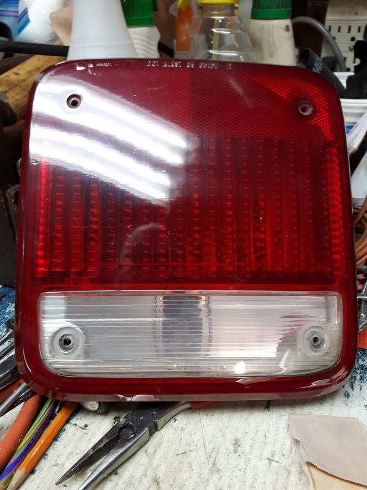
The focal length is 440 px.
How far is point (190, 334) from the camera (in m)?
0.293
